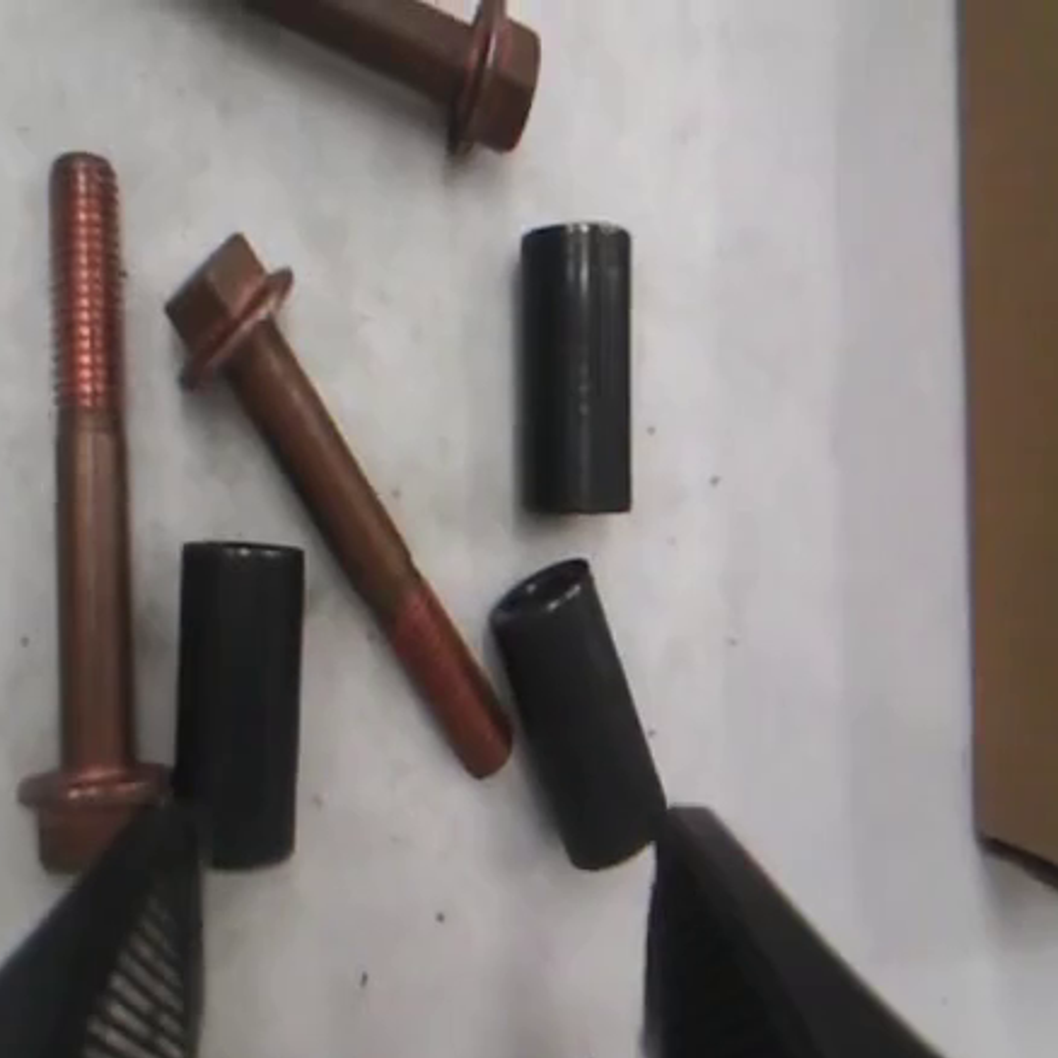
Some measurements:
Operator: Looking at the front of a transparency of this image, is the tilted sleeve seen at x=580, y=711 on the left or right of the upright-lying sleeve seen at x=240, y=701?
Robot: right
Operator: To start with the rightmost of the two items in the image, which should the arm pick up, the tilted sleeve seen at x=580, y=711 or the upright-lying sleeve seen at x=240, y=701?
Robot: the tilted sleeve
